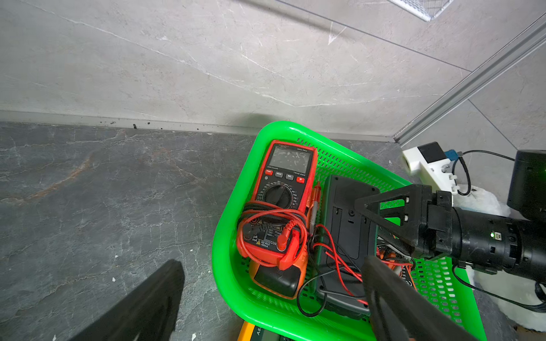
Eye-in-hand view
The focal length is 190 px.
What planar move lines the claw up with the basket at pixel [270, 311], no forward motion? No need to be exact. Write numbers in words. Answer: zero inches left / five inches down
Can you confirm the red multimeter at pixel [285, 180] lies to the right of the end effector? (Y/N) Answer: Y
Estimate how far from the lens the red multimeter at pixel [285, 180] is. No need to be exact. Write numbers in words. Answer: ten inches
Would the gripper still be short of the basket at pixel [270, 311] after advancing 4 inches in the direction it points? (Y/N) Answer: N
